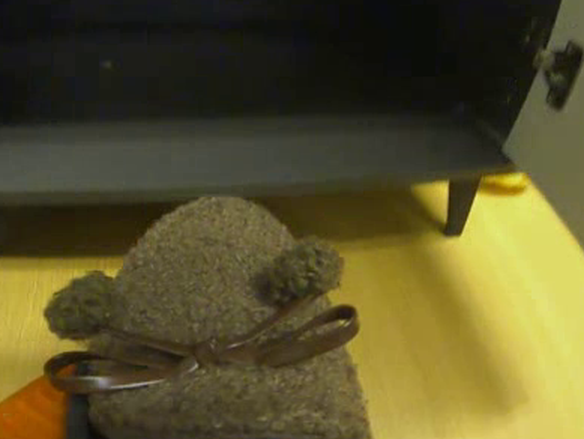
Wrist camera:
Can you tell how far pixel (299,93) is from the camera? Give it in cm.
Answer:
42.4 cm
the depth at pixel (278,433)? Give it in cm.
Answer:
10.3 cm
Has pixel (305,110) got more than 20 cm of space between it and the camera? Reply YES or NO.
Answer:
YES
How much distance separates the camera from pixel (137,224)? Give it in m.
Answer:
0.436 m
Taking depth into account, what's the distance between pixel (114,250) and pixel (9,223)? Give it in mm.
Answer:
110 mm
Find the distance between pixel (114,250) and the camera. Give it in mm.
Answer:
409 mm
